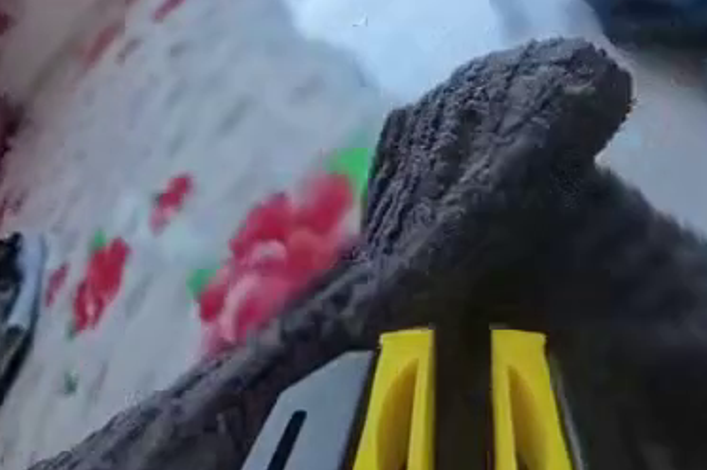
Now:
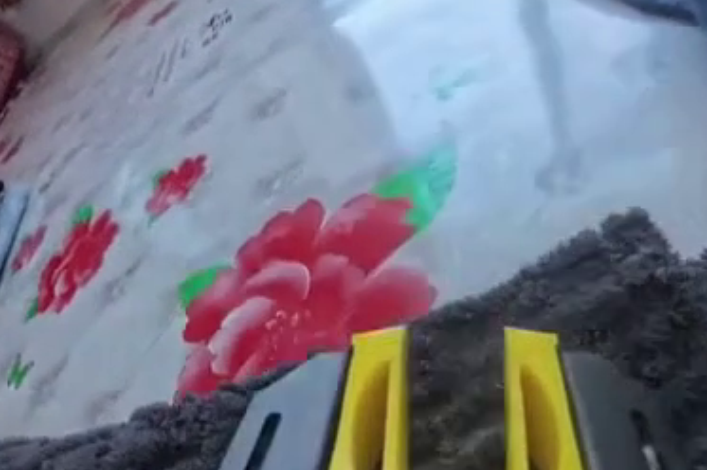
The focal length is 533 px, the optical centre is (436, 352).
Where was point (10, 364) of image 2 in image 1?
[62, 382]
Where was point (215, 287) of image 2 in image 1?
[216, 275]
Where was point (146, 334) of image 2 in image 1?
[169, 327]
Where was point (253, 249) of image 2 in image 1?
[240, 238]
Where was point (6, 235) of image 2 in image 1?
[33, 277]
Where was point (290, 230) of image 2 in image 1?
[266, 217]
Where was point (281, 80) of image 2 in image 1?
[242, 94]
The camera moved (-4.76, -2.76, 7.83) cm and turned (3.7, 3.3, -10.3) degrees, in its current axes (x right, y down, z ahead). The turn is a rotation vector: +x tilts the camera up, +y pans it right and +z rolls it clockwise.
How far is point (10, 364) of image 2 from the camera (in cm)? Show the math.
Match in image 1: (62, 382)
Lens distortion: too large to triangulate
Estimated depth ≈ 47.5 cm
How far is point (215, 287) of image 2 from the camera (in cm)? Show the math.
Match in image 1: (216, 275)
Lens distortion: too large to triangulate
Estimated depth ≈ 37.5 cm
